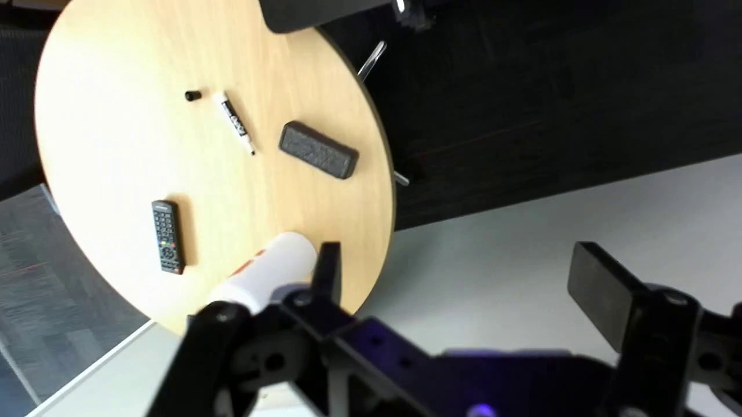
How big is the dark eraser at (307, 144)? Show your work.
Physical span ≈ 13.0 cm
Edges: (282, 132), (354, 168)
Span in the image = sqrt((354 - 282)^2 + (168 - 132)^2) = 80 px
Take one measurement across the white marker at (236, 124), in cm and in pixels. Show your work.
Physical span ≈ 11.9 cm
Edges: (216, 92), (255, 154)
Span in the image = sqrt((255 - 216)^2 + (154 - 92)^2) = 73 px
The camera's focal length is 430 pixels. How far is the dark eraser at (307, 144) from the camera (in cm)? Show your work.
Depth = focal length * physical span / span in the image = 430 * 13.0 / 80 = 69.9 cm
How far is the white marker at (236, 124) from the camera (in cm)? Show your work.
Depth = focal length * physical span / span in the image = 430 * 11.9 / 73 = 70.1 cm
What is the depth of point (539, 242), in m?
1.041
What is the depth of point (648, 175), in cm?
119.9
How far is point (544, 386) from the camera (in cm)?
8.7
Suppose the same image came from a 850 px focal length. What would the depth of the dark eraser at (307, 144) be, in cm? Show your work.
Depth = focal length * physical span / span in the image = 850 * 13.0 / 80 = 138.1 cm
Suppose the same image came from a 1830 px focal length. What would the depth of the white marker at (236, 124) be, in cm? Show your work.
Depth = focal length * physical span / span in the image = 1830 * 11.9 / 73 = 298.3 cm
